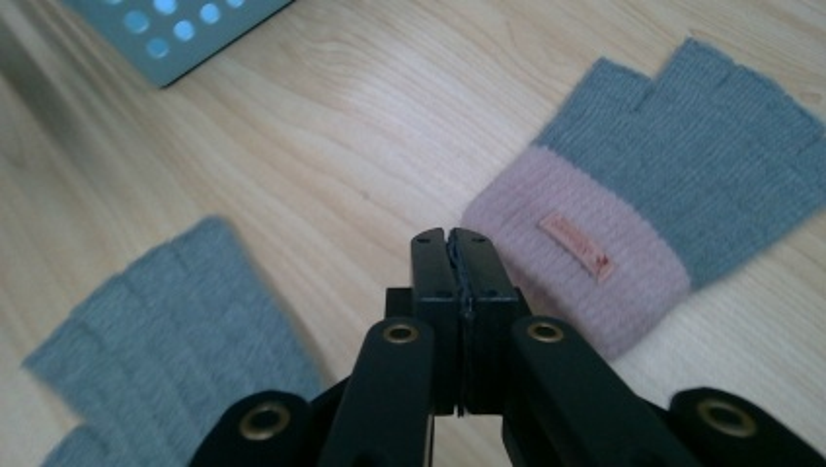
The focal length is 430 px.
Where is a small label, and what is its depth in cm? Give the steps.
Location: (554, 224)
Endpoints: (549, 216), (609, 274)
Apparent span = sqrt((609 - 549)**2 + (274 - 216)**2) = 83 px
Physical span ~ 3.0 cm
Depth = focal length * physical span / apparent span = 430 * 3.0 / 83 = 15.5 cm
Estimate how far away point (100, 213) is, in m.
0.20
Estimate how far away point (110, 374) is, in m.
0.16
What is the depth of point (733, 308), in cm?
16.8
